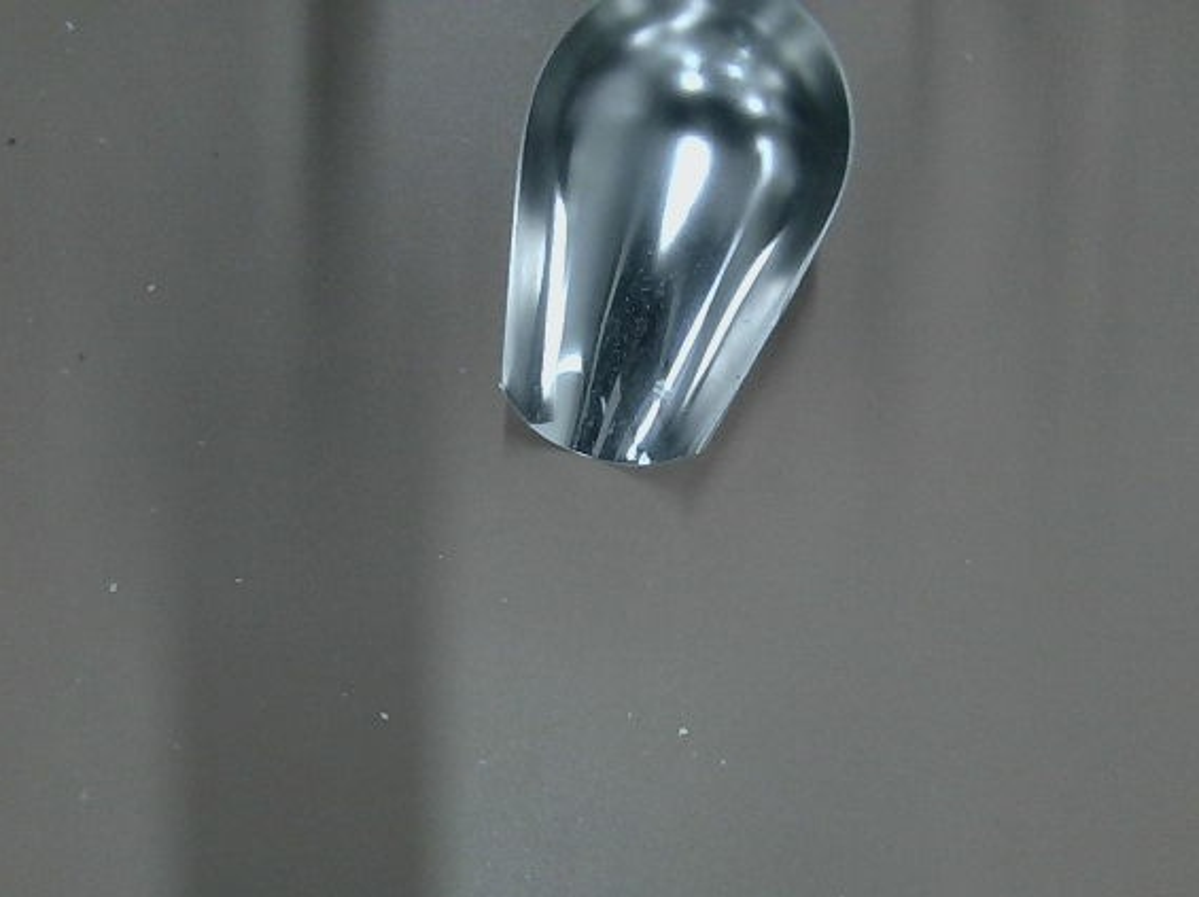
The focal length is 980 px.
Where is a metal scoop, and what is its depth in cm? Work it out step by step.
Pixel: (688, 136)
Edge pixels: (517, 208), (818, 246)
Apparent span = √((818 - 517)² + (246 - 208)²) = 303 px
Physical span ≈ 9.3 cm
Depth = focal length · physical span / apparent span = 980 · 9.3 / 303 = 30.1 cm
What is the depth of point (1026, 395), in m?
0.328
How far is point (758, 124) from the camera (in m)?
0.297
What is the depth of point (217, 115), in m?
0.328
